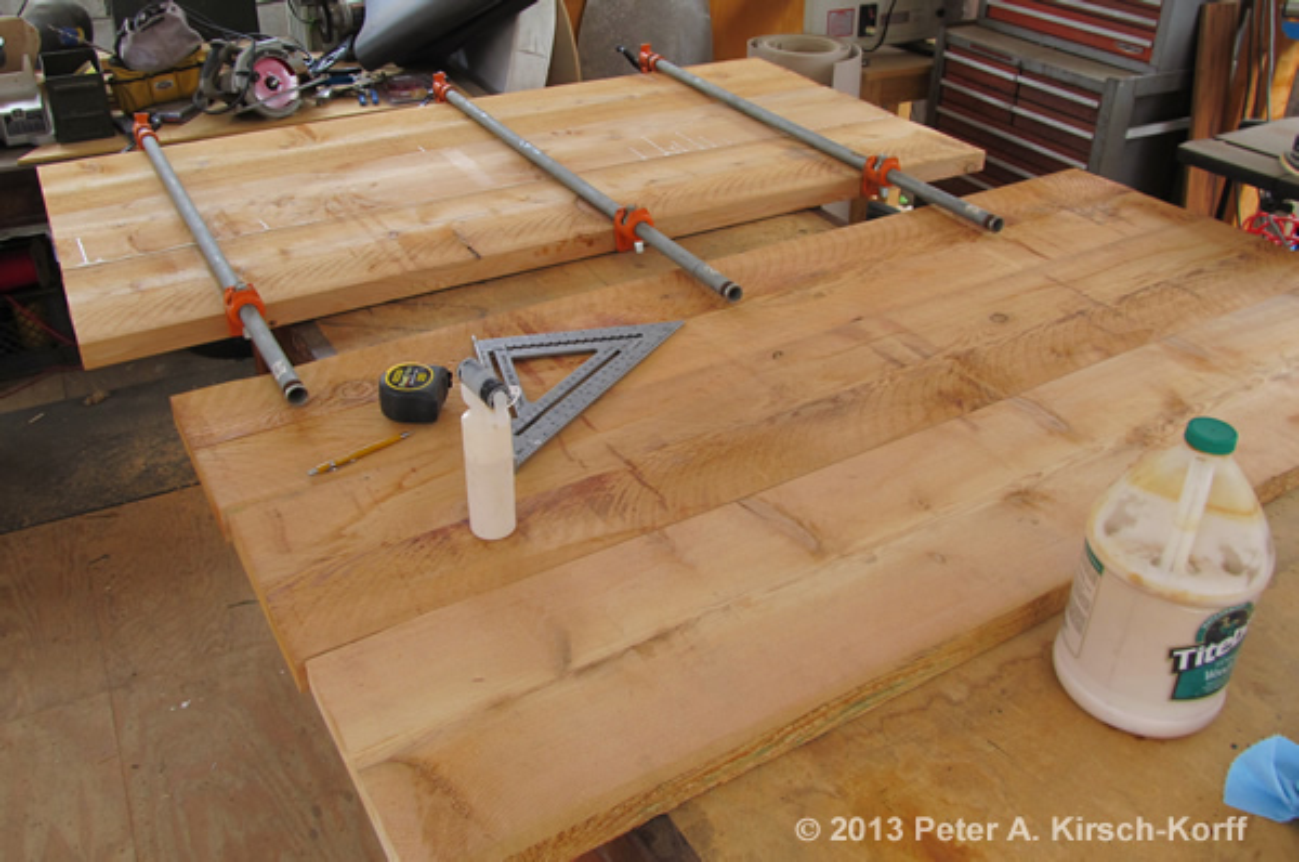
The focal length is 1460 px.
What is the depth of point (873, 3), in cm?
382.8
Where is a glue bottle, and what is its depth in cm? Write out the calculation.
Pixel: (1165, 588)
Edges: (1124, 728), (1215, 421)
Apparent span = sqrt((1215 - 1124)^2 + (728 - 421)^2) = 320 px
True span: about 30.4 cm
Distance = focal length * true span / apparent span = 1460 * 30.4 / 320 = 138.7 cm
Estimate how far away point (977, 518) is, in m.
1.628
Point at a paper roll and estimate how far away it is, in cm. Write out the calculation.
Pixel: (815, 59)
Edges: (750, 40), (860, 72)
Apparent span = sqrt((860 - 750)^2 + (72 - 40)^2) = 115 px
True span: about 27.4 cm
Distance = focal length * true span / apparent span = 1460 * 27.4 / 115 = 347.9 cm
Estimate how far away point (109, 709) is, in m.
2.455
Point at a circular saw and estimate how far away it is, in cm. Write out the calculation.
Pixel: (254, 76)
Edges: (200, 83), (306, 72)
Apparent span = sqrt((306 - 200)^2 + (83 - 72)^2) = 107 px
True span: about 21.3 cm
Distance = focal length * true span / apparent span = 1460 * 21.3 / 107 = 290.6 cm
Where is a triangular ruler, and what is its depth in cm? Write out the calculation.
Pixel: (574, 384)
Edges: (514, 403), (680, 321)
Apparent span = sqrt((680 - 514)^2 + (403 - 321)^2) = 185 px
True span: about 23.7 cm
Distance = focal length * true span / apparent span = 1460 * 23.7 / 185 = 187.0 cm
